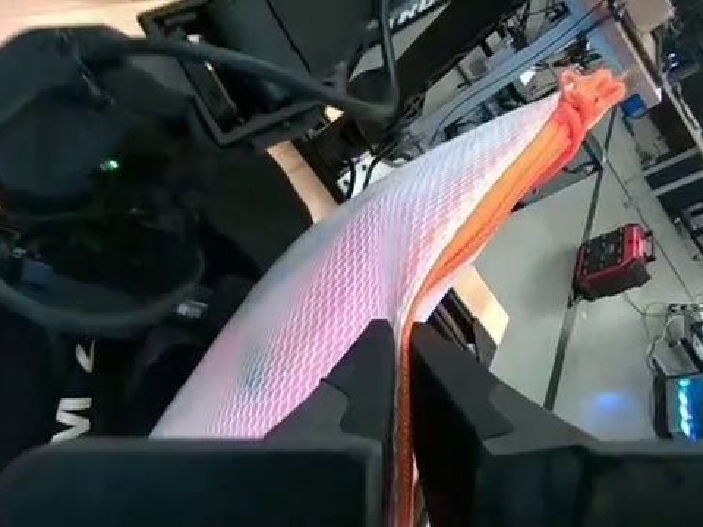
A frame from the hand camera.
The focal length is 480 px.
(1) What is the depth value of the spot at pixel 639,362? Give it in cm. Leave out the unit.
Solution: 323
(2) Tell me the distance between the spot at pixel 558,188 and the spot at pixel 109,24. Give it in cm. Leave out the unit.
Solution: 261
(3) Are the camera and the spot at pixel 558,188 separated by more than 600 cm? Answer yes or no.
Solution: no
(4) Does the gap between the lens and the spot at pixel 585,289 exceed 500 cm? Answer yes or no.
Solution: no
(5) Checking: how far is the spot at pixel 167,347 from my camera right now? Give it in cm. Leave out the unit.
Solution: 31
